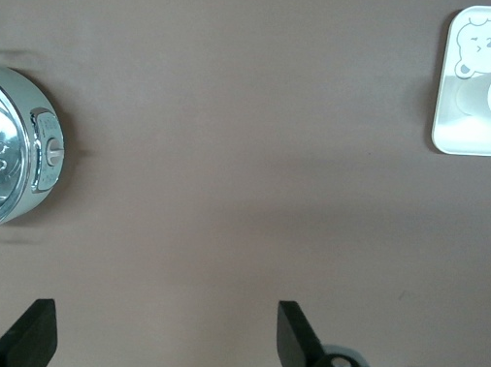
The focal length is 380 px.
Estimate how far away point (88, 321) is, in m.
0.679
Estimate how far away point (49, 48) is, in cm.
59.6
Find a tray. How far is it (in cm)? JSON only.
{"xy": [464, 133], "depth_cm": 58.6}
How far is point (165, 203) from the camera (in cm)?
63.4
